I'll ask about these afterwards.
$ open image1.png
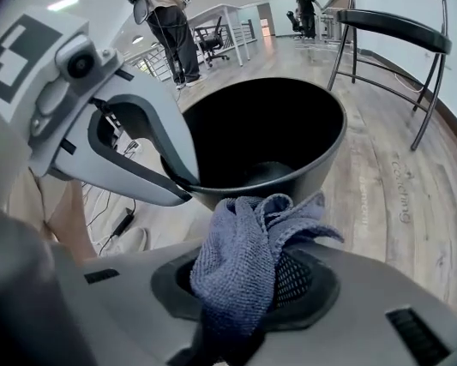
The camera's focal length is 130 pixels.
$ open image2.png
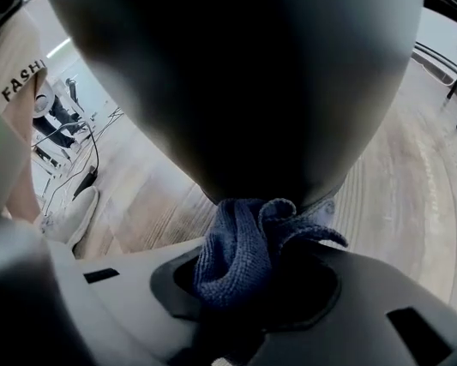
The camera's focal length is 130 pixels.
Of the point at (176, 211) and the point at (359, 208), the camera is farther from the point at (176, 211).
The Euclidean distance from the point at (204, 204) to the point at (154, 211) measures 8.4 cm.
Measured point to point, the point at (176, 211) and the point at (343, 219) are 19.8 cm apart.
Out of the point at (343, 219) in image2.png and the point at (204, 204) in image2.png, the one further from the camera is the point at (204, 204) in image2.png.
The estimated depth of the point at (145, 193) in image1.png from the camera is 8.0 cm.
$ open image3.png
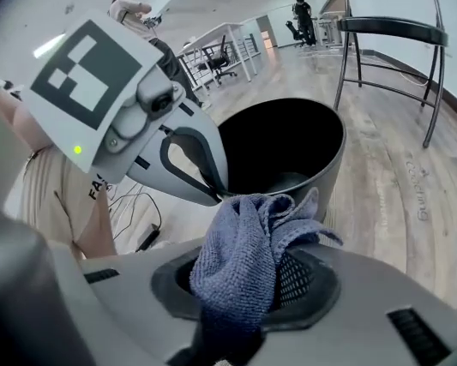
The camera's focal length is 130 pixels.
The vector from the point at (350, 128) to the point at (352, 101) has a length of 27.9 cm.
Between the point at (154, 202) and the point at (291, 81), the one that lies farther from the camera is the point at (291, 81).
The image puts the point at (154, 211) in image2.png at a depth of 18.3 cm.
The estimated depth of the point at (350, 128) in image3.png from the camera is 36.7 cm.
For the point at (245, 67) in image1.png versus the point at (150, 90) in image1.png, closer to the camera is the point at (150, 90) in image1.png.
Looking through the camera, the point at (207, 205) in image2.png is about 16.1 cm away.
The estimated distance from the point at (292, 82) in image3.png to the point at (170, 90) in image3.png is 129.0 cm.
